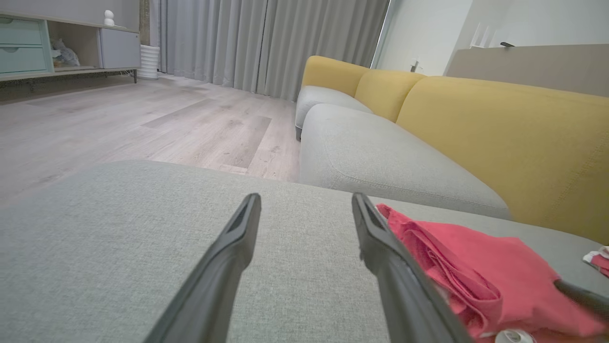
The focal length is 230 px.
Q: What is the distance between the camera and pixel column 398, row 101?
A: Approximately 1.582 meters
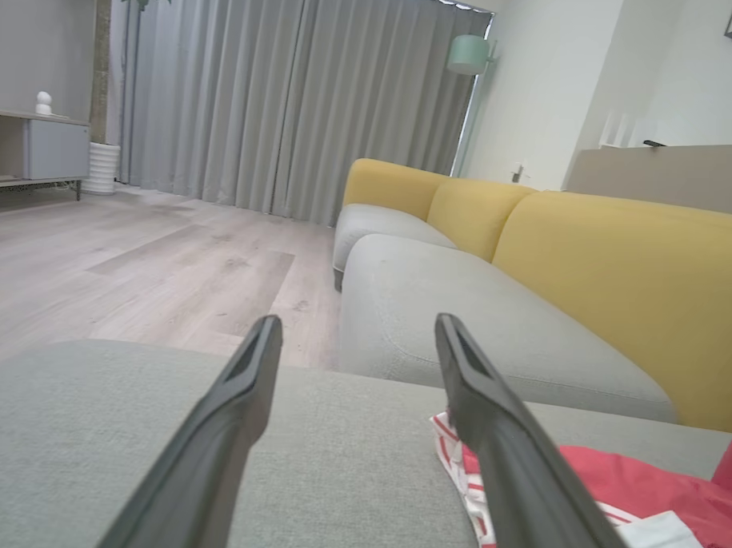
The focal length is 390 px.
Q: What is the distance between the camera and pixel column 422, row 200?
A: Approximately 2.830 meters
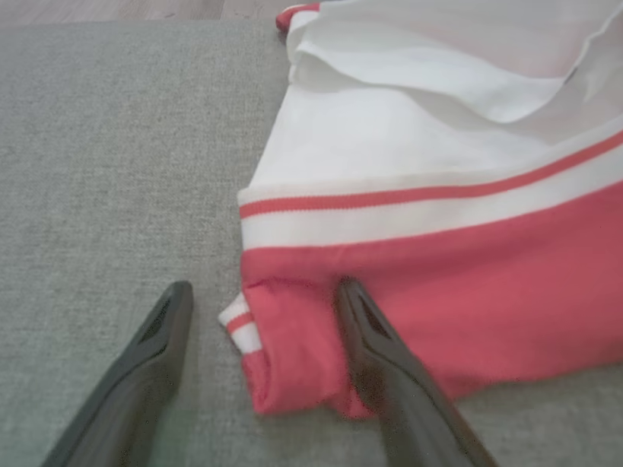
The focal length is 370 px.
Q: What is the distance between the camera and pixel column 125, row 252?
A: Approximately 0.105 meters
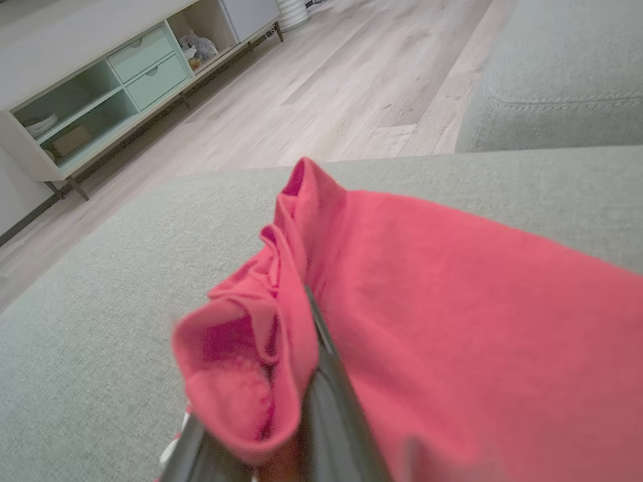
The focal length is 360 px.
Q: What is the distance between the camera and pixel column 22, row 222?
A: Approximately 1.720 meters
